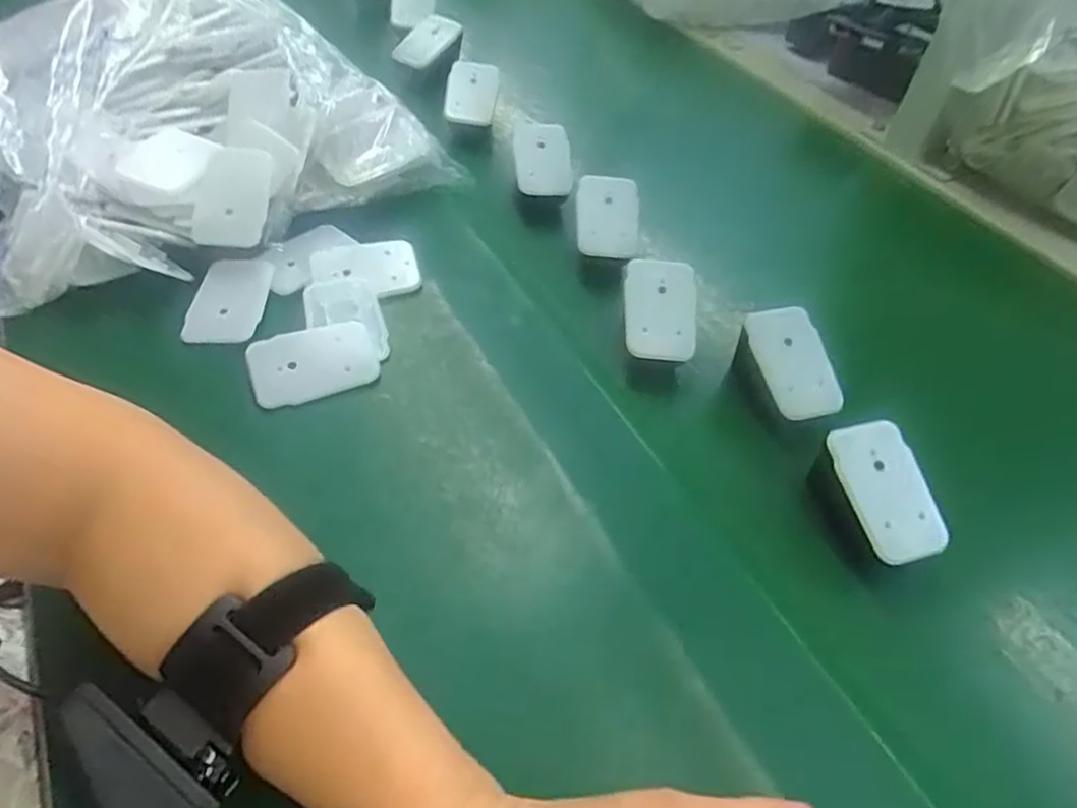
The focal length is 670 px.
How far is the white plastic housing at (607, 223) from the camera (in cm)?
47.3
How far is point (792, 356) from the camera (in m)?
0.376
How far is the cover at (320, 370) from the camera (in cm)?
38.7
